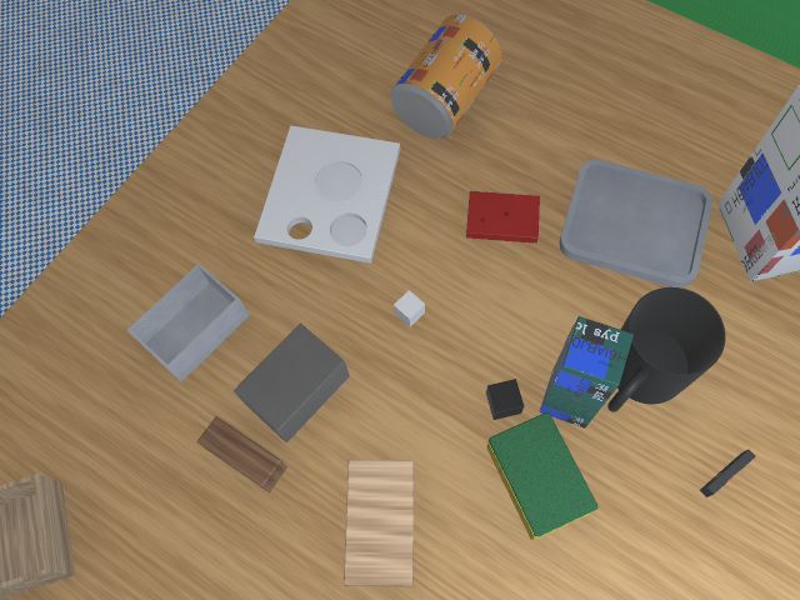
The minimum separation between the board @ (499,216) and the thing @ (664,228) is 22 millimetres.
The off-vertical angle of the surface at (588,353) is 90 deg.
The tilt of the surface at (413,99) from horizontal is 89 deg.
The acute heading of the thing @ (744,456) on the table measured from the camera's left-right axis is 38 deg.
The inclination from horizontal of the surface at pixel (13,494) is 89 deg.
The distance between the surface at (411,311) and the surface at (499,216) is 135 millimetres.
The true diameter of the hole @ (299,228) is 25 millimetres.
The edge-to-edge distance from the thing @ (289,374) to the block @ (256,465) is 16 millimetres.
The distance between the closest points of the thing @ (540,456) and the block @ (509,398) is 13 millimetres.
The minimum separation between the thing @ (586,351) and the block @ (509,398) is 16 millimetres.
